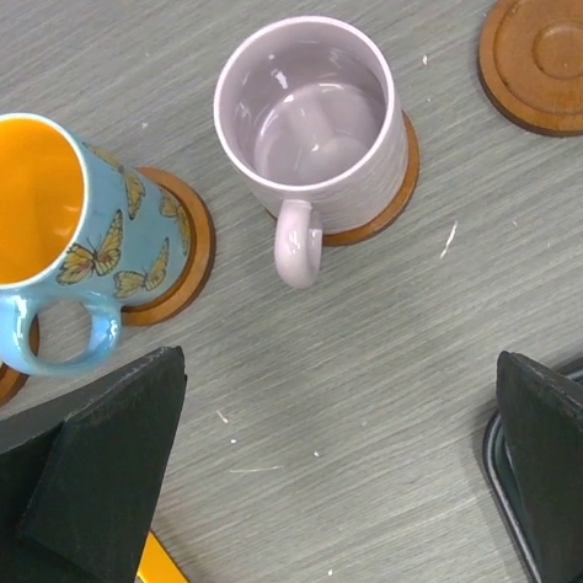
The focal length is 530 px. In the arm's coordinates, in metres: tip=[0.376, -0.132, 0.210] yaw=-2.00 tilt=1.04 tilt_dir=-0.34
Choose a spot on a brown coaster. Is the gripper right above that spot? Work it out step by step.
Brown coaster: at (571, 51)
Spot straight below the gripper: (388, 372)
Offset right in the image ≈ 0.119 m
Offset up in the image ≈ 0.199 m
Image right, in the arm's axes = (cos(yaw), sin(yaw)) = (cos(-2.00), sin(-2.00)) = (-0.416, -0.909)
Image up, in the arm's axes = (-sin(yaw), cos(yaw)) = (0.909, -0.416)
Move = offset right × image right + offset up × image up = 0.119 × (-0.416, -0.909) + 0.199 × (0.909, -0.416) = (0.131, -0.191) m
Goal = tip + move = (0.376, -0.132) + (0.131, -0.191) = (0.507, -0.323) m
Length of the move = √(0.131² + (-0.191)²) = 0.232 m
Lined up (within 0.02 m)? 0.232 ≥ 0.02, so no
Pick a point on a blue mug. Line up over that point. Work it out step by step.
Blue mug: at (55, 225)
Spot straight below the gripper: (388, 372)
Offset right in the image ≈ -0.195 m
Offset up in the image ≈ 0.087 m
Image right, in the arm's axes = (cos(yaw), sin(yaw)) = (cos(-2.00), sin(-2.00)) = (-0.416, -0.909)
Image up, in the arm's axes = (-sin(yaw), cos(yaw)) = (0.909, -0.416)
Move = offset right × image right + offset up × image up = -0.195 × (-0.416, -0.909) + 0.087 × (0.909, -0.416) = (0.160, 0.141) m
Goal = tip + move = (0.376, -0.132) + (0.160, 0.141) = (0.536, 0.009) m
Length of the move = √(0.160² + 0.141²) = 0.213 m
Already lined up (within 0.02 m)? 0.213 ≥ 0.02, so no
